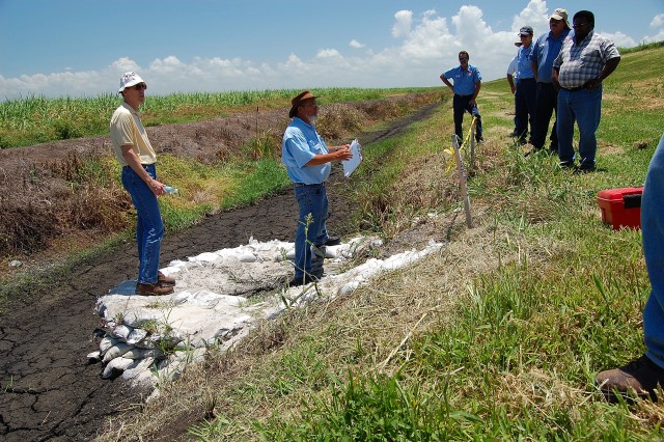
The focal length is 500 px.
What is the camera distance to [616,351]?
7.04 feet

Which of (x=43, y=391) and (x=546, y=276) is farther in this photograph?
(x=43, y=391)

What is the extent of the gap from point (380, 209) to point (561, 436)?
5.58 m

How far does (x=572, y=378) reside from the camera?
204 cm

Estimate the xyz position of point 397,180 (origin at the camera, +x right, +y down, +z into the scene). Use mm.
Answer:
(1064, -662, 8133)

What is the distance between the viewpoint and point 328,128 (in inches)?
696

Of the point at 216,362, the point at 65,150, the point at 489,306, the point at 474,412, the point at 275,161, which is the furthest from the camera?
the point at 275,161

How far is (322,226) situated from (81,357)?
2.52 m

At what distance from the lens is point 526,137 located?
807 cm

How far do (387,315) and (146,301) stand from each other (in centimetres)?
272

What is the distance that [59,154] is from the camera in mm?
8883

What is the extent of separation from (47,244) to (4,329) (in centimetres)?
242

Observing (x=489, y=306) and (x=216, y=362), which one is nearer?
(x=489, y=306)

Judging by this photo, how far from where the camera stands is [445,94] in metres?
52.9

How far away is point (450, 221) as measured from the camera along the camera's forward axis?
4.91m

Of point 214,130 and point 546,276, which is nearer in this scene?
point 546,276

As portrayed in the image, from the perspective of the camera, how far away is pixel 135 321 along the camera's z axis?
4.16 metres

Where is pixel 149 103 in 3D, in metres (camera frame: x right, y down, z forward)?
(-7.62, -4.93, 21.06)

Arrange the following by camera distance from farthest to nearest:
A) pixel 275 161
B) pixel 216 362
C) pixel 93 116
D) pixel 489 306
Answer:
pixel 93 116
pixel 275 161
pixel 216 362
pixel 489 306

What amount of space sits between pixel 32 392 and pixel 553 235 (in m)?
3.96

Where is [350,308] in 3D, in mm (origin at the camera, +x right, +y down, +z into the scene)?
(111, 538, 3088)

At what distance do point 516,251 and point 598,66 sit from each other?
10.2ft

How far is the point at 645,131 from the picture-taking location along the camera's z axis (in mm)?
8164
